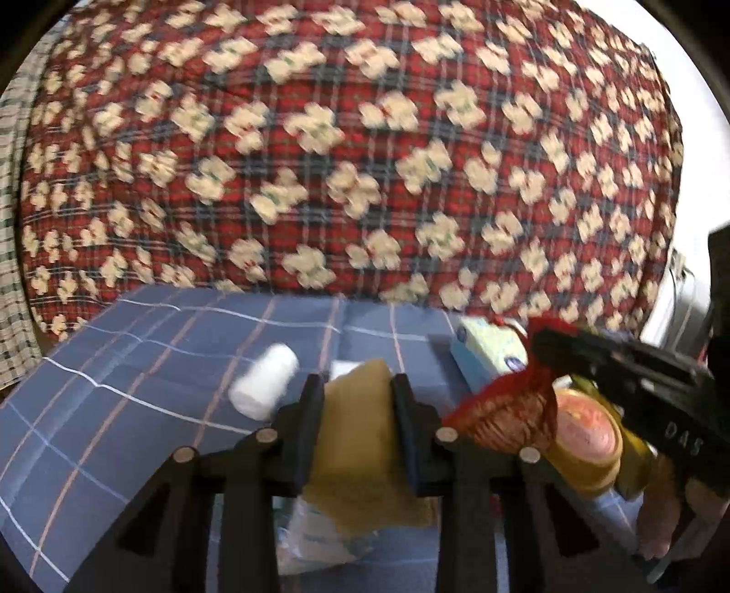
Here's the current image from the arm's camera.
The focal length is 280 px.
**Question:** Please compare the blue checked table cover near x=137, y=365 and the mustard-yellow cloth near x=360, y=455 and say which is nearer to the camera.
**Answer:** The mustard-yellow cloth

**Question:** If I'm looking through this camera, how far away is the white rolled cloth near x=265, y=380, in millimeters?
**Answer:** 217 mm

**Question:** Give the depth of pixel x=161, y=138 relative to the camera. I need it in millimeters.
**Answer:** 282 mm

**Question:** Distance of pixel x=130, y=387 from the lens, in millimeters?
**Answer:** 196 mm

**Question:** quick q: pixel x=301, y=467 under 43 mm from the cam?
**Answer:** No

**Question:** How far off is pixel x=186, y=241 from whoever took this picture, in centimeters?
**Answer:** 38.0 cm

